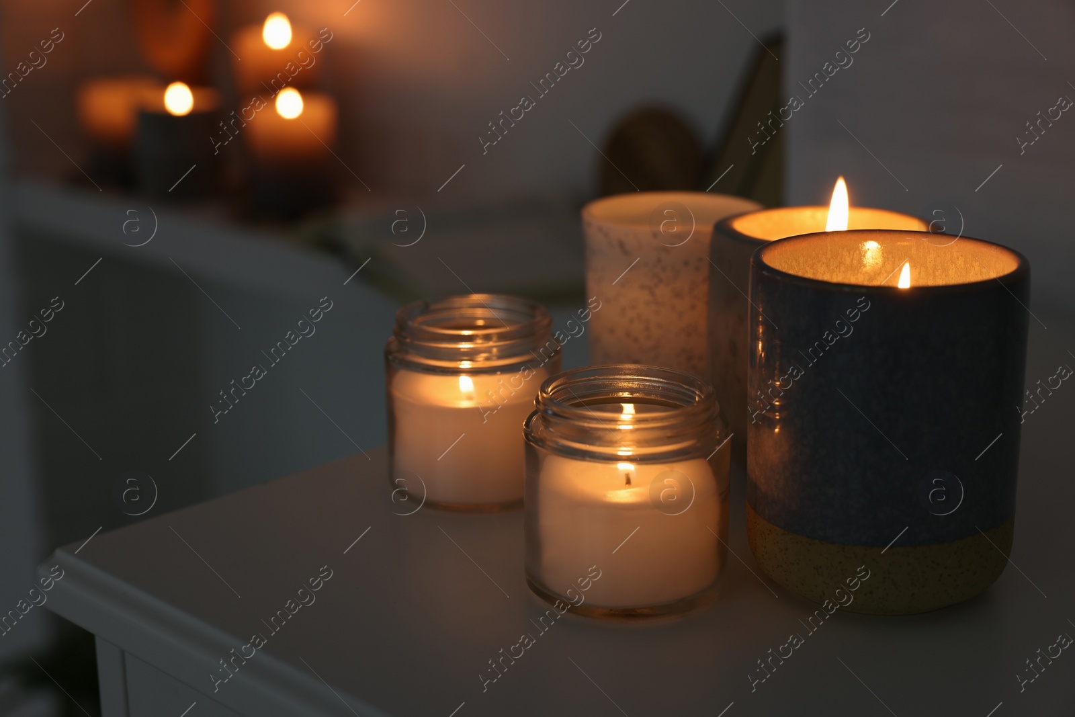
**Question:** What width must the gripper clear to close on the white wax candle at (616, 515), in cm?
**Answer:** Somewhere near 6 centimetres.

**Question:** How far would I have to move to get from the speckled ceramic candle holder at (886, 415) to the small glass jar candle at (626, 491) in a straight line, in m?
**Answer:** Best guess: 0.08 metres.

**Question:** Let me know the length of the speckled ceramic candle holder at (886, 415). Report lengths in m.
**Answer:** Maybe 0.11 metres.

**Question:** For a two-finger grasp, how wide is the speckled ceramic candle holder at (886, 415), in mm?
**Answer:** 76 millimetres or so.

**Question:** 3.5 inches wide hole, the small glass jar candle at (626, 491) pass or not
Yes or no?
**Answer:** yes

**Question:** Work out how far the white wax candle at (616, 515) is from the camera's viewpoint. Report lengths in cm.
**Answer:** Approximately 46 centimetres.

